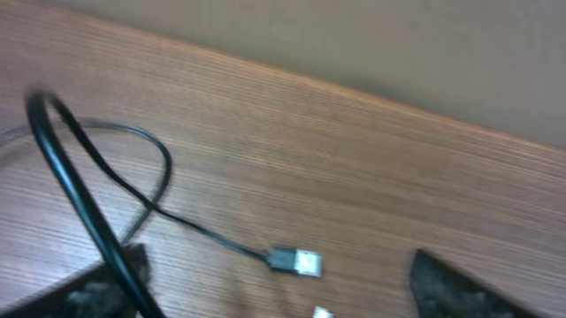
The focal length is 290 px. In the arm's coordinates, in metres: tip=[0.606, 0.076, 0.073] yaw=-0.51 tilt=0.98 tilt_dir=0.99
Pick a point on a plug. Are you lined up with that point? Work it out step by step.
Plug: at (295, 261)
Going straight down, the gripper lands at: (266, 287)
Gap right in the picture ≈ 0.016 m
Gap up in the picture ≈ 0.014 m
Picture right, in the arm's axes = (cos(yaw), sin(yaw)) = (cos(-0.51), sin(-0.51)) = (0.873, -0.488)
Picture up, in the arm's axes = (-sin(yaw), cos(yaw)) = (0.488, 0.873)
Move = gap right · picture right + gap up · picture up = 0.016 · (0.873, -0.488) + 0.014 · (0.488, 0.873) = (0.021, 0.004) m
Goal = tip + move = (0.606, 0.076) + (0.021, 0.004) = (0.627, 0.080) m
Distance to move = √(0.021² + 0.004²) = 0.021 m
Lined up (within 0.02 m)? 0.021 ≥ 0.02, so no
